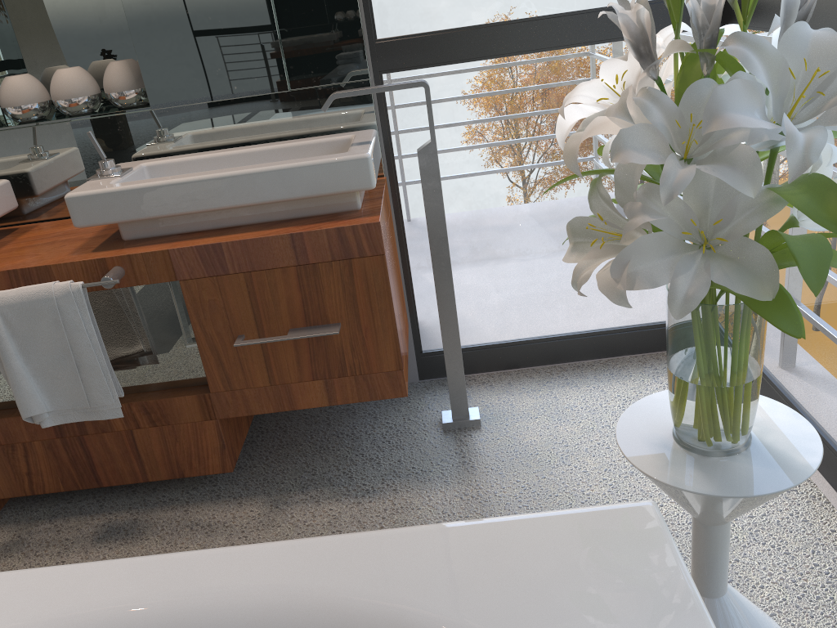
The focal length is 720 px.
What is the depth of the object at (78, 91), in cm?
212.0
